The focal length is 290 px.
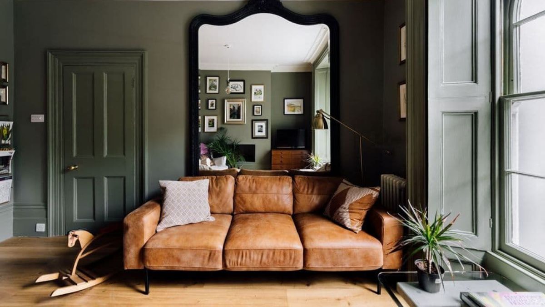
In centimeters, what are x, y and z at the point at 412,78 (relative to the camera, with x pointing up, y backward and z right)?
(58, -226, 109)

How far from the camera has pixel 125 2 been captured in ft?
10.9

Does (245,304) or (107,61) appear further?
(107,61)

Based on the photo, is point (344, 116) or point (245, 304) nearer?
point (245, 304)

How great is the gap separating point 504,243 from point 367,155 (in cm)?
156

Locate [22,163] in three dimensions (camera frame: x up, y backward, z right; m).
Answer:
(-0.12, -3.40, -2.92)

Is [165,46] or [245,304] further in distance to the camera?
[165,46]

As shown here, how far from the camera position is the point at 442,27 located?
2.02 m

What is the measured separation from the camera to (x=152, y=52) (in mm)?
3328

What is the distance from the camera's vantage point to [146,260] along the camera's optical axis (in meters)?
2.17

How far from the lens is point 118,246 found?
125 inches

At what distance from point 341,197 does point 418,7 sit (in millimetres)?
1596

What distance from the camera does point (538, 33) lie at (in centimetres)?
175

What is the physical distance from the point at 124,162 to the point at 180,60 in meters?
1.34

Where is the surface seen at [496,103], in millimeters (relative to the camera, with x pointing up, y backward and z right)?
(341, -1970, 1517)

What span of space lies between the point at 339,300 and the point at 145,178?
2419 millimetres

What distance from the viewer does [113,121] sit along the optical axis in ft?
11.0

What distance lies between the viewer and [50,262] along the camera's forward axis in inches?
107

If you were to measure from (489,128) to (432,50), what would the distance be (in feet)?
2.16

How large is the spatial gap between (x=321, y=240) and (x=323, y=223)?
30 cm

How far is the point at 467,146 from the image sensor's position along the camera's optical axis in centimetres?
202
